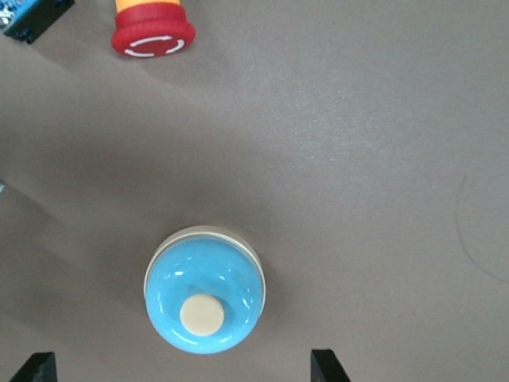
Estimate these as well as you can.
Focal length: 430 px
The red-capped push button seen at [150, 29] is approximately 34 millimetres in width.
